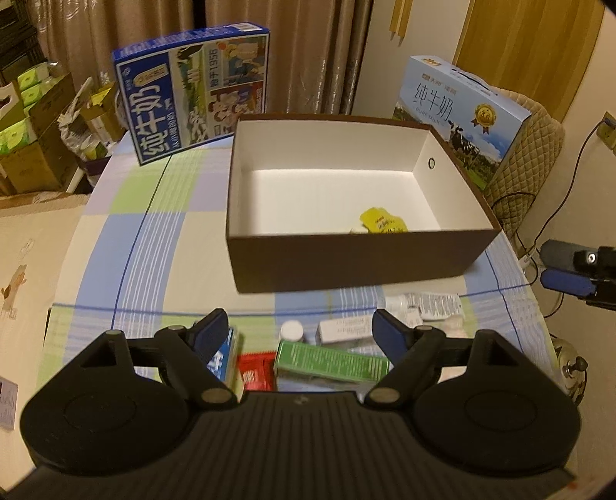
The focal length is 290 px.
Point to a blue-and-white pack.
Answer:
(221, 359)

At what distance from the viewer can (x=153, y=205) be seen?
0.435 m

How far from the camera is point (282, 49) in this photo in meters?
1.210

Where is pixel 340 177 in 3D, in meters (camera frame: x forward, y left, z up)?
(0.511, -0.070, 0.121)

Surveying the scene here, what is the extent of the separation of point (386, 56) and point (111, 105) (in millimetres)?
1074

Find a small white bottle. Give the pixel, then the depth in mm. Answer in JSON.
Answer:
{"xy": [291, 331], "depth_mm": 294}

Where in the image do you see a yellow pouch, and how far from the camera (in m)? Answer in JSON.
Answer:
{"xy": [380, 223], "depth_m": 0.422}

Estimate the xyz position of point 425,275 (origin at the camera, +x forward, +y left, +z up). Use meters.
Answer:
(0.383, -0.177, -0.044)

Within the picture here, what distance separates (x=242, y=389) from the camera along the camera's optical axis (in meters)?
0.288

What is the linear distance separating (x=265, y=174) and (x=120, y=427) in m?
0.486

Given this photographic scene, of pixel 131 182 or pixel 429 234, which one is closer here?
pixel 429 234

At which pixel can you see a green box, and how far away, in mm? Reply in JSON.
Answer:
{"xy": [330, 364], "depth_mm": 266}

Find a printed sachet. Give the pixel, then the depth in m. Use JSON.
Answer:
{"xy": [431, 305], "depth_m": 0.366}

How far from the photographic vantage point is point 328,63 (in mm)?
1218

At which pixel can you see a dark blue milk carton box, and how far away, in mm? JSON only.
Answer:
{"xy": [192, 89], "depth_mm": 432}

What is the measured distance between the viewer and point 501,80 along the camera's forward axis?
0.523m

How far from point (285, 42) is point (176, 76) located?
108.5 centimetres

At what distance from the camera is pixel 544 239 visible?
73.1cm

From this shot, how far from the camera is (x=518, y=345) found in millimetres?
336

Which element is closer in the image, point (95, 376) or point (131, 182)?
point (95, 376)

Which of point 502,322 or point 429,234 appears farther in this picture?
point 502,322

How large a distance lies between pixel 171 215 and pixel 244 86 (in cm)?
28.4

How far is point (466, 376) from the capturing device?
0.061 metres
